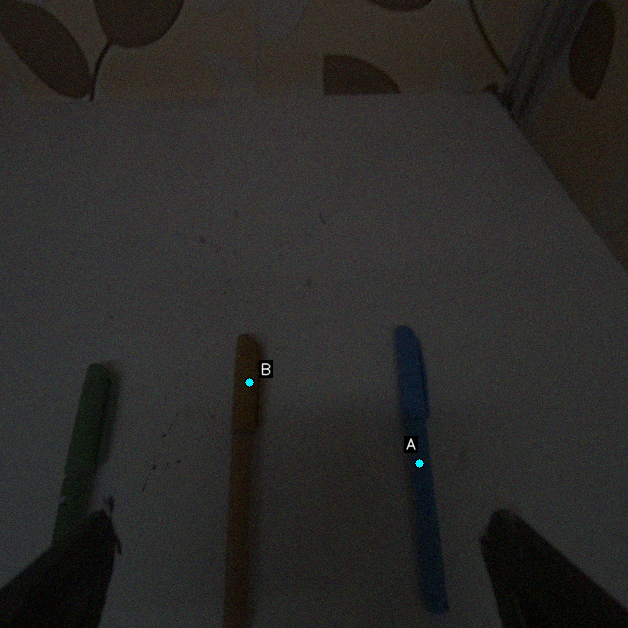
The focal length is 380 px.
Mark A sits 12.0 centimeters from the gripper's fingertips.
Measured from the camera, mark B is 21.8 centimeters away.
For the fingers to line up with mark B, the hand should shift 2.7 centimeters to the left.
